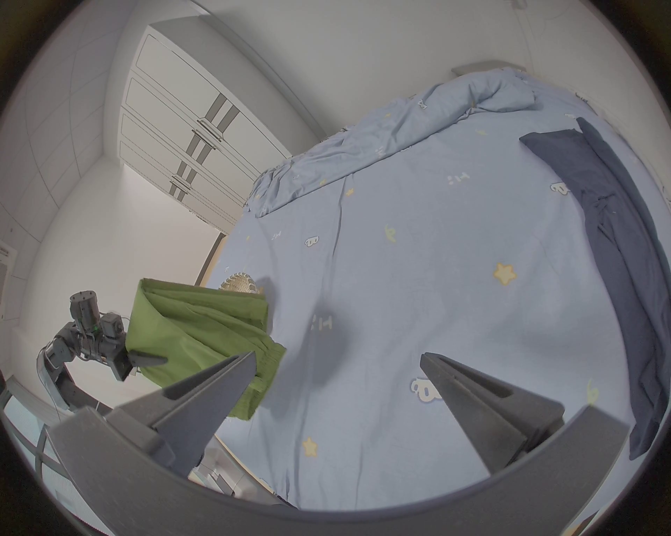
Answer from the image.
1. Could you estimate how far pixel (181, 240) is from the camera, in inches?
I'd estimate 106.4 inches.
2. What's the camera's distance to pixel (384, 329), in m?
Approximately 0.283 metres.
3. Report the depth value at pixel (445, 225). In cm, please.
Close to 30.4 centimetres.
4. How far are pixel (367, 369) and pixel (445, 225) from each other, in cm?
Best guess: 29.1 centimetres.
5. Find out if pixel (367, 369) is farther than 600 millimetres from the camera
Nope
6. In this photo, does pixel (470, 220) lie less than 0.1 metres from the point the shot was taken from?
Nope
